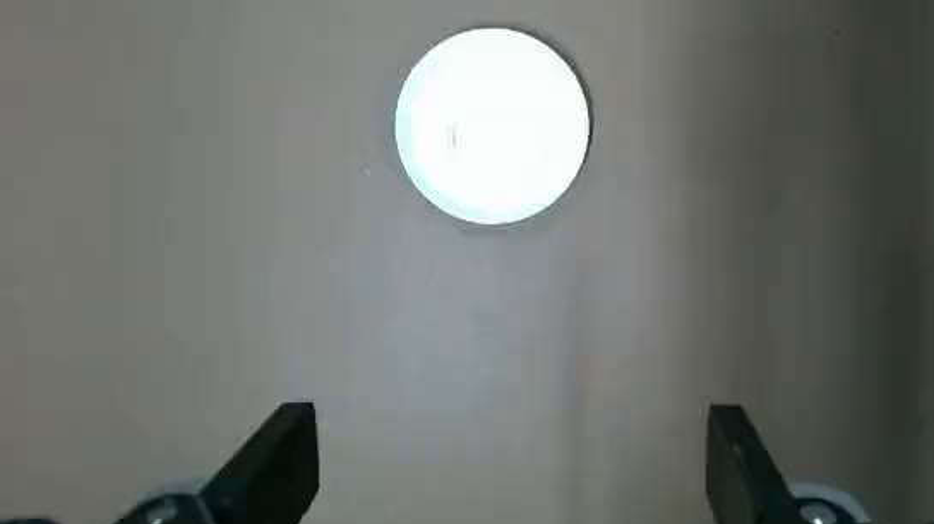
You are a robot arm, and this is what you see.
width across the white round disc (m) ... 0.185
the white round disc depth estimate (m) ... 0.646
